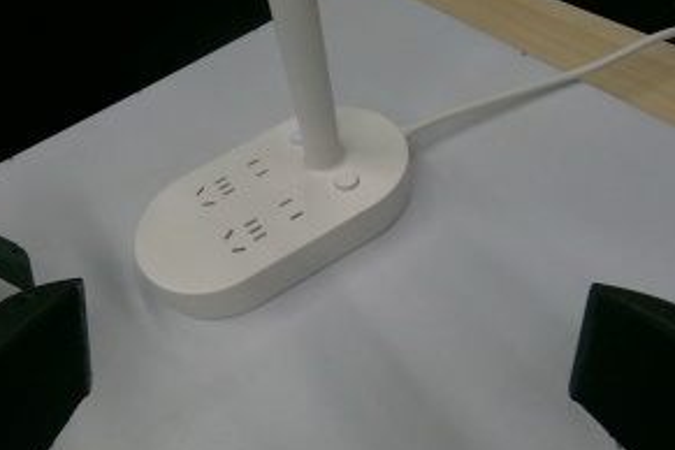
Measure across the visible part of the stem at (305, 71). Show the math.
Actual size ≈ 2.1 cm
Endpoints: (287, 76), (328, 66)
Size in pixels = sqrt((328 - 287)^2 + (76 - 66)^2) = 42 px
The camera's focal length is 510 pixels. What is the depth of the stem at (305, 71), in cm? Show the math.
Depth = focal length * actual size / size in pixels = 510 * 2.1 / 42 = 25.5 cm
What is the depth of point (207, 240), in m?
0.297
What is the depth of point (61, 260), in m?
0.359
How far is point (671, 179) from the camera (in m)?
0.285
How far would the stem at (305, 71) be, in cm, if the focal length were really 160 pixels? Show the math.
Depth = focal length * actual size / size in pixels = 160 * 2.1 / 42 = 8.0 cm
